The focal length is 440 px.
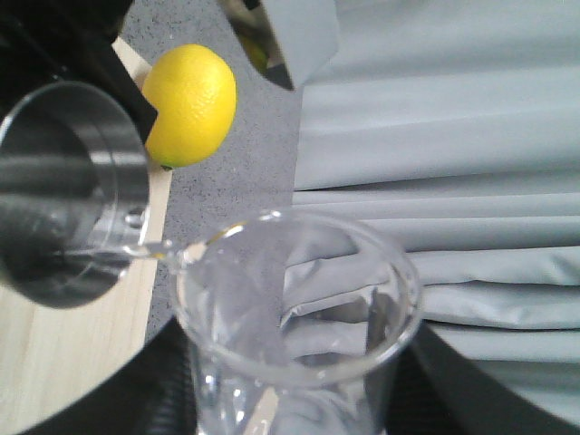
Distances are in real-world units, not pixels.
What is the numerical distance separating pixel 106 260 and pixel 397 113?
0.64 meters

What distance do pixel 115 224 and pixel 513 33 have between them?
0.71 meters

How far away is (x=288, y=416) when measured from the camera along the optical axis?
0.10 m

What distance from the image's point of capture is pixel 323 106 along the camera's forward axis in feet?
2.42

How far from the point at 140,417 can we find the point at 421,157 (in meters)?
0.62

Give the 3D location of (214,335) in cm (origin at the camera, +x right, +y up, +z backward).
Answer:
(-1.8, -3.0, -10.4)

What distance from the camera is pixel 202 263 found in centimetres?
10.2

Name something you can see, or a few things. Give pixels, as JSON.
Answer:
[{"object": "small clear glass beaker", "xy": [294, 309]}]

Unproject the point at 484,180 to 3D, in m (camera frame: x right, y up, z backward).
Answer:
(0.270, 0.038, -0.631)

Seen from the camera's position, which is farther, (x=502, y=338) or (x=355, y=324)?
(x=502, y=338)

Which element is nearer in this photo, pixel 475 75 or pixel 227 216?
pixel 227 216

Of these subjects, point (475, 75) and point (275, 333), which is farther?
point (475, 75)

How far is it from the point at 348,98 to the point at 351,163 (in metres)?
0.13

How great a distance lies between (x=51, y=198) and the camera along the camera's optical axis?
106 millimetres

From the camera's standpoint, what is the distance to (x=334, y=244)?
120mm

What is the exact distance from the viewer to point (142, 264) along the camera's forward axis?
0.32 m

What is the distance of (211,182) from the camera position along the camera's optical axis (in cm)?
44.7

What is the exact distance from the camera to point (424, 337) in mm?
90
